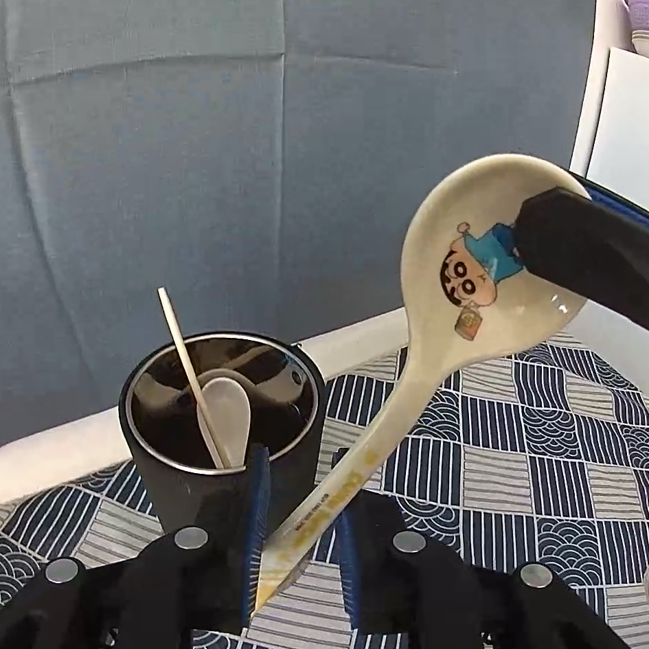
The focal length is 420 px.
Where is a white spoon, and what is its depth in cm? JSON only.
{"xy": [227, 401], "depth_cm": 26.3}
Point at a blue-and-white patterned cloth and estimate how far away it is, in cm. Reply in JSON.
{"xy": [536, 454], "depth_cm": 37.8}
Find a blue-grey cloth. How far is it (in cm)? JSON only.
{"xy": [14, 122], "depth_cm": 20.2}
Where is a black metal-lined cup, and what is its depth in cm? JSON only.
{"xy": [281, 380], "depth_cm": 24.8}
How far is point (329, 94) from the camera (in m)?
0.31
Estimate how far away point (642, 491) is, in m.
0.33
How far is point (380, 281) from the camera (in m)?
0.49
